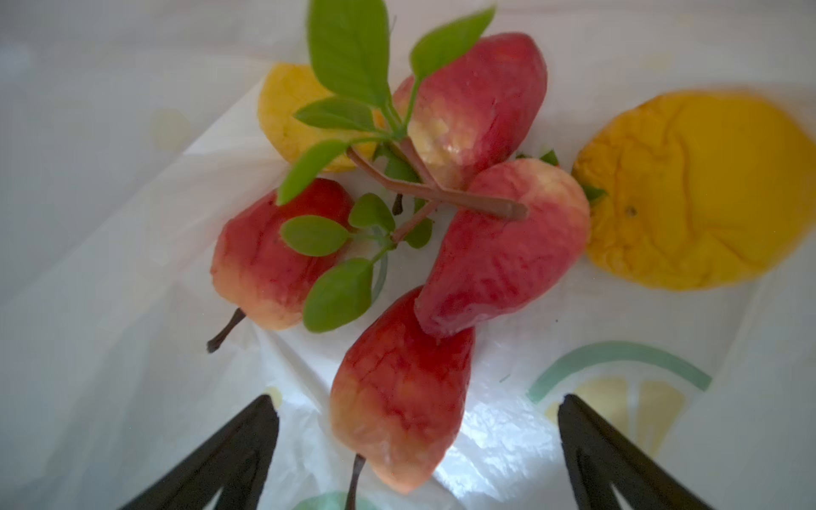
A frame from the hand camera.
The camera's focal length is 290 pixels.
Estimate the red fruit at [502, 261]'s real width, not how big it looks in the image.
My estimate is 0.037 m.
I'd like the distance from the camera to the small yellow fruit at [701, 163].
Looks like 0.091 m.
